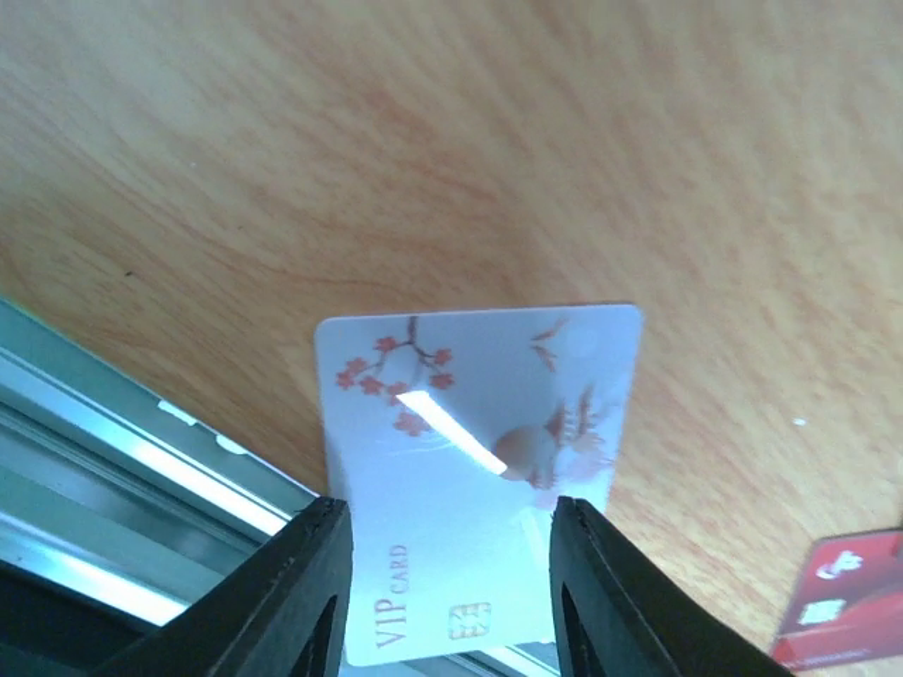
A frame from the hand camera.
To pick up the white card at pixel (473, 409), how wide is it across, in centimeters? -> 5.3 centimeters.
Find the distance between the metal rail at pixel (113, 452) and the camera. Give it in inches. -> 4.1 inches.
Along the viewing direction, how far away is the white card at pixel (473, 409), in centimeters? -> 9.4 centimeters.
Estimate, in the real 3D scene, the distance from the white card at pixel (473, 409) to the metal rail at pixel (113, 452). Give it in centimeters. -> 6.9 centimeters.
